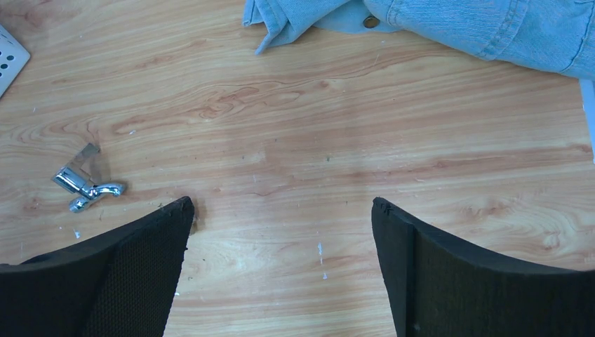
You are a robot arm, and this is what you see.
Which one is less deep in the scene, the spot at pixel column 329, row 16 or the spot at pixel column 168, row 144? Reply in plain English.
The spot at pixel column 329, row 16 is the nearer one.
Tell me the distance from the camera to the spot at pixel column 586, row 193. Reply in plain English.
Its depth is about 30.5 centimetres.
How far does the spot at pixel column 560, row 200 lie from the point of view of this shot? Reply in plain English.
Its depth is about 30.8 centimetres.
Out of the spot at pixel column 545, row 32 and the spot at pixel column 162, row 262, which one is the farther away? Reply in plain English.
I think the spot at pixel column 545, row 32.
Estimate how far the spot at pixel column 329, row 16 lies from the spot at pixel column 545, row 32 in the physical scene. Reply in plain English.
roughly 21.3 centimetres
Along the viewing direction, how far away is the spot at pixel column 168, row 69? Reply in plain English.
It's about 39.5 centimetres away.
